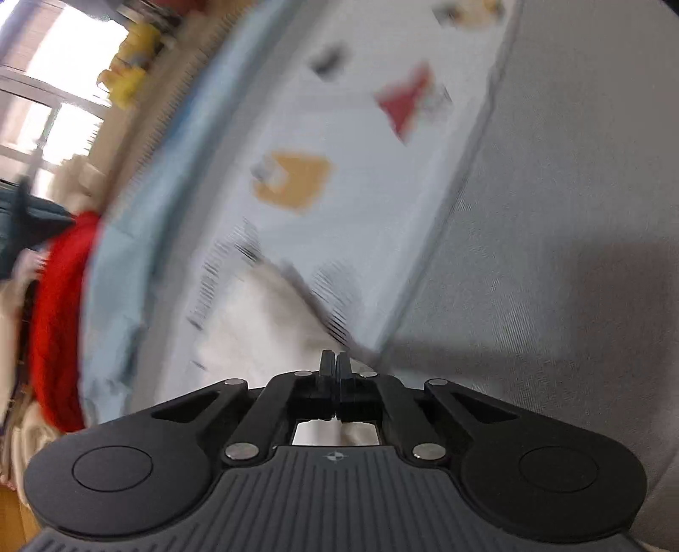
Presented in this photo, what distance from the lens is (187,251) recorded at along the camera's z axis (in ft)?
1.470

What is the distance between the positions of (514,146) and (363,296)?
0.143 meters

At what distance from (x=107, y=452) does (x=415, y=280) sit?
0.179 metres

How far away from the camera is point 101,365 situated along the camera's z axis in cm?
54.6

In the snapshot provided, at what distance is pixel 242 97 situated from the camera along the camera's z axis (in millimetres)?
472

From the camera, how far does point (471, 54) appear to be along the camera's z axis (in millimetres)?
192

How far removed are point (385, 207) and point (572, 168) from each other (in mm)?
131

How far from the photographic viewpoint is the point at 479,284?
165 mm

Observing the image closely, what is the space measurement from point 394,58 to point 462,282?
231 mm

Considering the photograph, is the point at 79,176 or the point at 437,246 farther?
the point at 79,176

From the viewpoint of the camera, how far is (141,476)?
0.043 m

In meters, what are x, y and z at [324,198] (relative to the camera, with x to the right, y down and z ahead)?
(-0.010, -0.074, 0.265)

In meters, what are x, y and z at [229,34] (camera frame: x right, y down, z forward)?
(-0.343, -0.802, 0.744)

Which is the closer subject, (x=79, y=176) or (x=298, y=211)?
(x=298, y=211)

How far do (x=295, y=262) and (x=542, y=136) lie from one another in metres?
0.215

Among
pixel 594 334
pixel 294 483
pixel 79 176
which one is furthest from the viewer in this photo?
pixel 79 176

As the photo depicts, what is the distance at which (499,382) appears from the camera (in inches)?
5.72

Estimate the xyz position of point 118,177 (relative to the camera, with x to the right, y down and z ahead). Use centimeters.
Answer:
(-76.0, -37.3, 87.1)

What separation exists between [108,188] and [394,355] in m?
1.137

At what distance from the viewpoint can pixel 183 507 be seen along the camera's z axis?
3.9 cm

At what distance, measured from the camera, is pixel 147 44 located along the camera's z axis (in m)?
0.756

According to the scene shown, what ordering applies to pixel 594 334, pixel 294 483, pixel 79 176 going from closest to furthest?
pixel 294 483 < pixel 594 334 < pixel 79 176

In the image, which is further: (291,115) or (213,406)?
(291,115)
